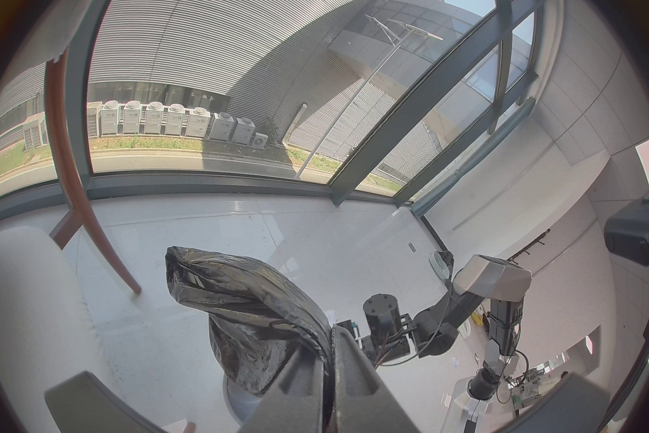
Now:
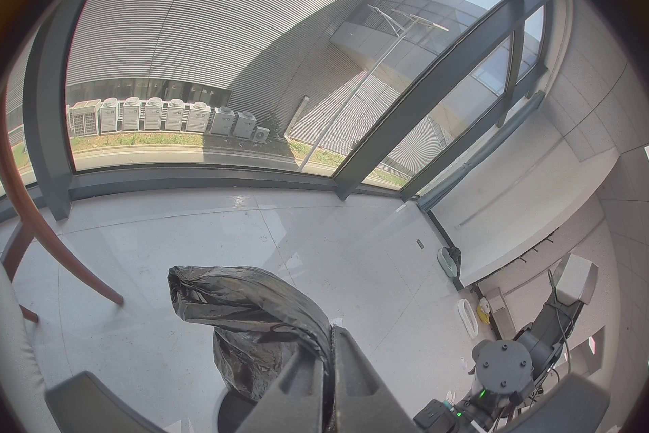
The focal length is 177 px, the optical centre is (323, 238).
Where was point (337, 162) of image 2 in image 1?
[334, 168]
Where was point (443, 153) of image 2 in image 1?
[436, 158]
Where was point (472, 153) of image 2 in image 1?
[465, 160]
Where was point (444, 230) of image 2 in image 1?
[438, 234]
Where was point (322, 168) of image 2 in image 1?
[319, 174]
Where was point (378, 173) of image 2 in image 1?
[374, 179]
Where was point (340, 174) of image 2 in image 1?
[336, 180]
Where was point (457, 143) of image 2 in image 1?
[450, 149]
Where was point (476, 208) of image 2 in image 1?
[469, 212]
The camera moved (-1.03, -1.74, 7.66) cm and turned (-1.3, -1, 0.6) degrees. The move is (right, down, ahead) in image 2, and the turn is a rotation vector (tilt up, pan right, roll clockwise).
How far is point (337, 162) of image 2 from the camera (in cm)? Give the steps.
Same point in image 1: (334, 168)
Lens distortion: small
With the camera's turn undone = (334, 168) rotated by (1.3, 1, -0.6) degrees = (336, 163)
Parallax in x = 336 - 337 = -1 px, too small to triangulate
Depth ≈ 114.8 cm
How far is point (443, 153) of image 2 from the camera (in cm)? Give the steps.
Same point in image 1: (436, 158)
Lens distortion: too large to triangulate
Depth ≈ 185.6 cm
